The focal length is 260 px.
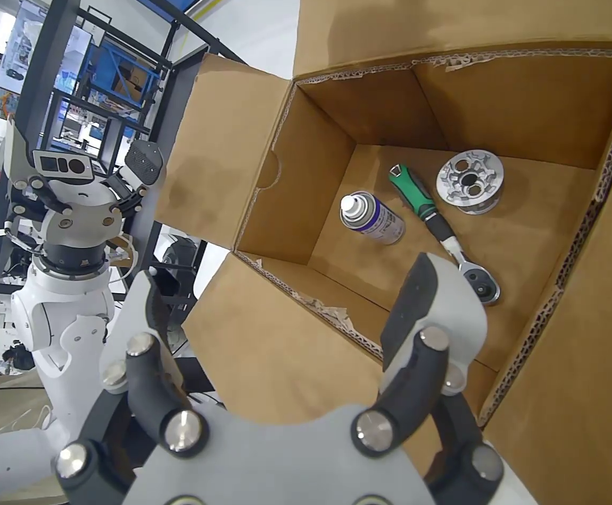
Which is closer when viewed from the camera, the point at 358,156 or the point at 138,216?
the point at 358,156

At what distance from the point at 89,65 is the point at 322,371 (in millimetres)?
3206

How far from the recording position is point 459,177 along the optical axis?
26.3cm

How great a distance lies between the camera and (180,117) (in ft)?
2.257

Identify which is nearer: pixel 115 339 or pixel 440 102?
pixel 115 339

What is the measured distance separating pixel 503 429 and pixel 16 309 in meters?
0.432

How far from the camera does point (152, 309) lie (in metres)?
0.089

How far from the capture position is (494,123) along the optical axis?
238 millimetres

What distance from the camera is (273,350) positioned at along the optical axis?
0.237m

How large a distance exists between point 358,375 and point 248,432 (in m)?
0.152

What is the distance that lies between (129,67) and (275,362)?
3.229m

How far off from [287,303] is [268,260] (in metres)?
0.110

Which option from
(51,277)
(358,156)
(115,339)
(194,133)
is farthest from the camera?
(358,156)

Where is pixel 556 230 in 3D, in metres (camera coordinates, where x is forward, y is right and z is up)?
(0.247, 0.248, 0.021)

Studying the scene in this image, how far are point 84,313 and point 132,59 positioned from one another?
121.81 inches

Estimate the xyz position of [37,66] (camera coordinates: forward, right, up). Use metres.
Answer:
(0.432, -0.539, 0.374)

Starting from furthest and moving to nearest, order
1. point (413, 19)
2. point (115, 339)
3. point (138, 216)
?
point (138, 216)
point (413, 19)
point (115, 339)

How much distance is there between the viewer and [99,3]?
6.536 ft

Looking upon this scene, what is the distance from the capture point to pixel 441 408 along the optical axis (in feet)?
0.251

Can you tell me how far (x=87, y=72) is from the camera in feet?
6.663

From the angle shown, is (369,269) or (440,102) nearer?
(440,102)

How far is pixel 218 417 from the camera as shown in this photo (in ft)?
0.199

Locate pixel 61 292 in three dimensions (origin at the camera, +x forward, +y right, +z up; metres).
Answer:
(0.251, -0.256, -0.043)
